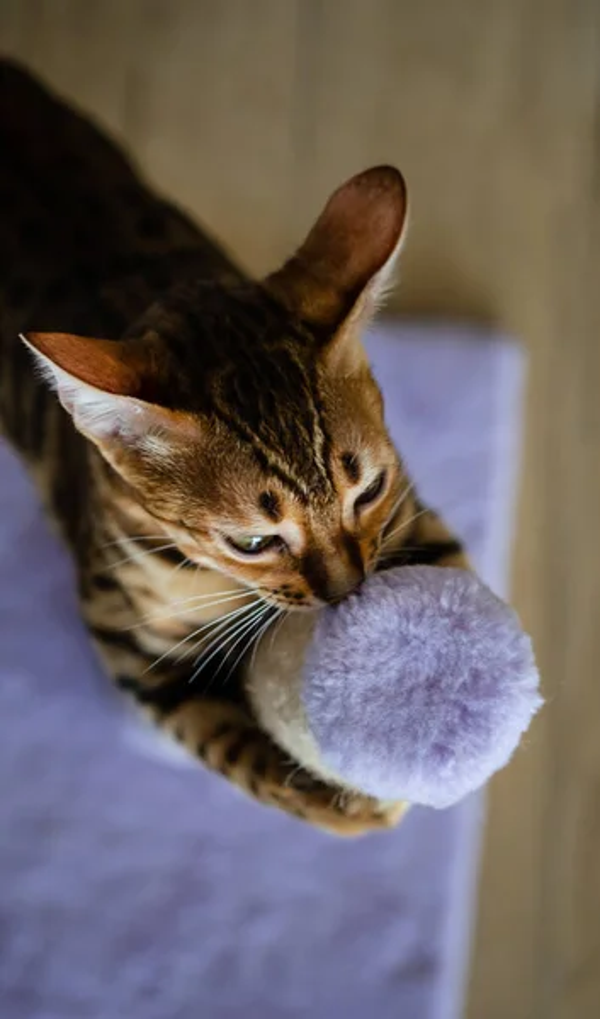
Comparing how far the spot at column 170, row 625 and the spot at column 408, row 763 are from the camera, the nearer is the spot at column 408, row 763.
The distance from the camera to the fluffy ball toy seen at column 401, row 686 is 0.500 m.
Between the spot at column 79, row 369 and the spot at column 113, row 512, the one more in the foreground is the spot at column 79, row 369.
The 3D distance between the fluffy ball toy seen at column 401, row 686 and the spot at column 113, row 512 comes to 0.144 m.
